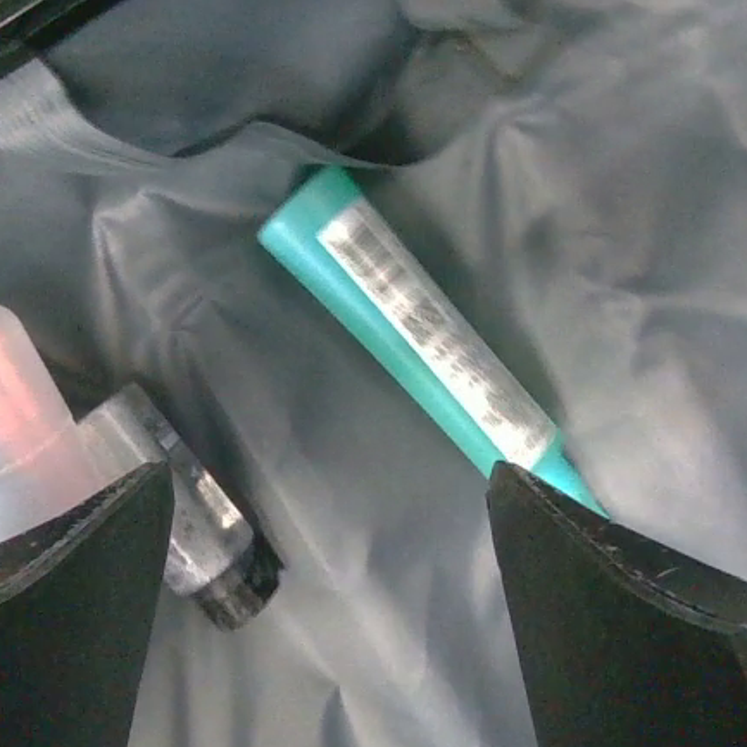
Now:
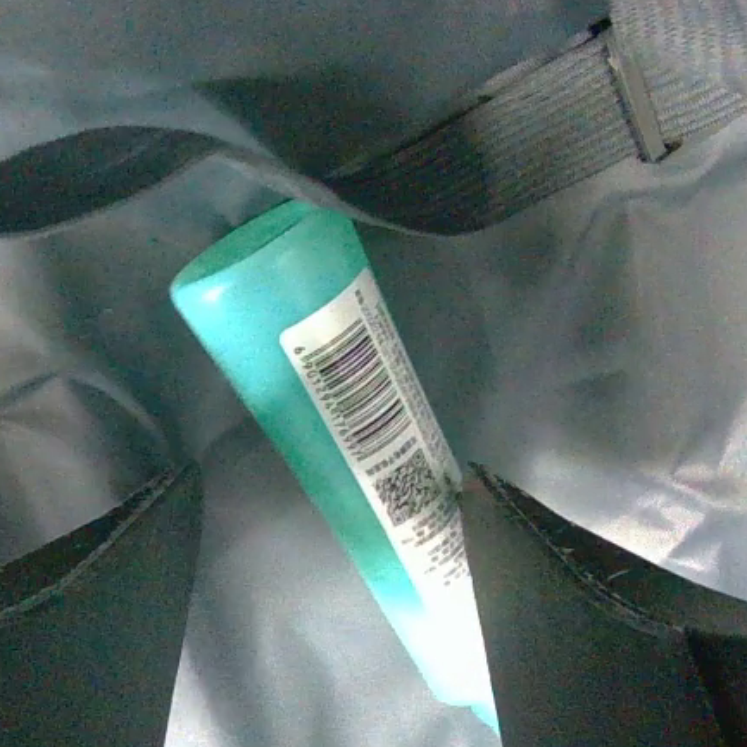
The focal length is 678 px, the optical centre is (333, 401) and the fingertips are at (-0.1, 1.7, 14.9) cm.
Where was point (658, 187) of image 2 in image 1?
[518, 107]
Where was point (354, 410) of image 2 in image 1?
[372, 272]
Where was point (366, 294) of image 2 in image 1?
[362, 207]
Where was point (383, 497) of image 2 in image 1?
[409, 328]
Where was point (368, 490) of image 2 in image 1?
[396, 324]
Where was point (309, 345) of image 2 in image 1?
[336, 240]
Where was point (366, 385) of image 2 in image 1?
[375, 257]
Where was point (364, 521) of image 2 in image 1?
[402, 348]
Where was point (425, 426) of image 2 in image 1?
[424, 283]
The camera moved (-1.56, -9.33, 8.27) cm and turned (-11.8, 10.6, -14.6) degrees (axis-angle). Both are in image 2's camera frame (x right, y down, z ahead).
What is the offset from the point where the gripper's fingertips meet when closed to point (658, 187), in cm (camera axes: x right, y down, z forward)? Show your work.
Match in image 1: (518, 107)
Lens distortion: small
Without the rotation = (518, 107) rotated by (11.8, -10.6, 14.6) degrees = (492, -11)
Shift in y = -11 - 187 = -198 px
Pixels from centre = -11 - 401 = -412 px
Depth = (focal length * move down - pixels from centre * move ahead) / shift = (678 * (-9.33) - (-412) * 8.27) / (-198) = (-6325.74 - (-3407.24)) / (-198) = -2918.5 / (-198) = 14.7 cm
Right of the camera = (x - centre x) * depth / focal length = (658 - 333) * 14.7 / 678 = 7.0 cm
Down from the camera = (y - centre y) * depth / focal length = (187 - 401) * 14.7 / 678 = -4.6 cm
Offset = (right, down, depth) - fingertips = (7.0, -4.6, 14.7) - (-0.1, 1.7, 14.9) = (7.1, -6.3, -0.2) cm
Would closing now pinch that exact spot? no
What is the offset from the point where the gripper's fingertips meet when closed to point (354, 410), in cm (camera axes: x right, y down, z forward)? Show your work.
Match in image 1: (372, 272)
Lens distortion: small
Without the rotation = (372, 272) rotated by (11.8, -10.6, 14.6) degrees = (298, 119)
Shift in y = 119 - 410 = -291 px
Pixels from centre = 119 - 401 = -282 px
Depth = (focal length * move down - pixels from centre * move ahead) / shift = (678 * (-9.33) - (-282) * 8.27) / (-291) = (-6325.74 - (-2332.14)) / (-291) = -3993.6 / (-291) = 13.7 cm
Right of the camera = (x - centre x) * depth / focal length = (354 - 333) * 13.7 / 678 = 0.4 cm
Down from the camera = (y - centre y) * depth / focal length = (410 - 401) * 13.7 / 678 = 0.2 cm
Offset = (right, down, depth) - fingertips = (0.4, 0.2, 13.7) - (-0.1, 1.7, 14.9) = (0.5, -1.5, -1.2) cm
Would closing now pinch that exact spot? no
